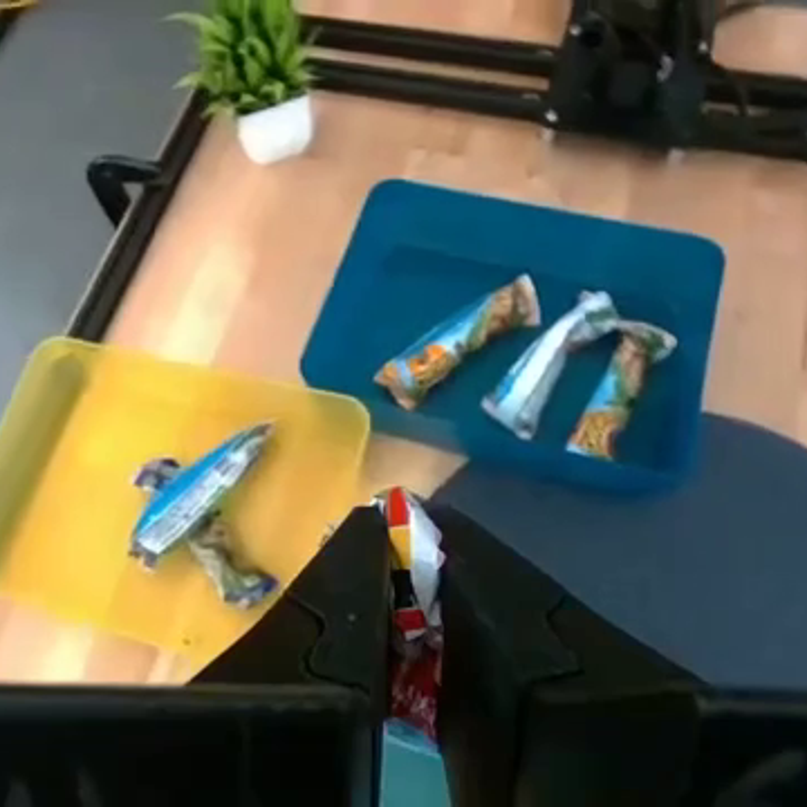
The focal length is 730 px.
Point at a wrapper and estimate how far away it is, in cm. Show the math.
Position in the image: (505, 310)
Endpoints: (391, 390), (535, 291)
Apparent span = √((535 - 391)² + (390 - 291)²) = 175 px
True span ≈ 13.3 cm
Distance from the camera = focal length · true span / apparent span = 730 · 13.3 / 175 = 55.5 cm
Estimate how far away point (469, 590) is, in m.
0.075
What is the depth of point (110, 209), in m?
0.684
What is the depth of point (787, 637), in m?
0.449
